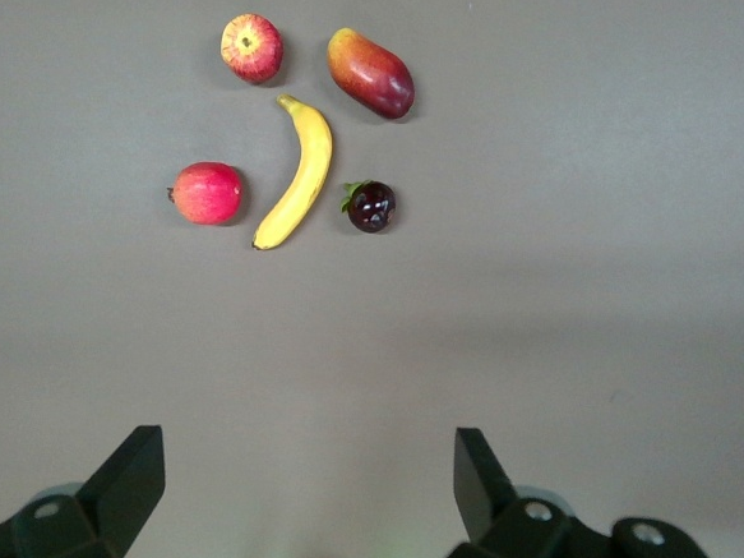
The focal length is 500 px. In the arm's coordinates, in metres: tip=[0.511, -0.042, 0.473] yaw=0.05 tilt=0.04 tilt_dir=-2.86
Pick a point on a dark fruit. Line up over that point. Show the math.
Dark fruit: pixel (368, 203)
Going straight down, the gripper lands at: (348, 277)
Gap right in the image ≈ 0.027 m
Gap up in the image ≈ 0.093 m
Image right, in the arm's axes = (cos(yaw), sin(yaw)) = (cos(0.05), sin(0.05)) = (0.999, 0.050)
Image up, in the arm's axes = (-sin(yaw), cos(yaw)) = (-0.050, 0.999)
Move = gap right * image right + gap up * image up = 0.027 * (0.999, 0.050) + 0.093 * (-0.050, 0.999) = (0.022, 0.094) m
New position = tip + move = (0.511, -0.042) + (0.022, 0.094) = (0.533, 0.052) m
Distance to move = sqrt(0.022^2 + 0.094^2) = 0.097 m
Lined up already (within 0.02 m)? 0.097 >= 0.02, so no
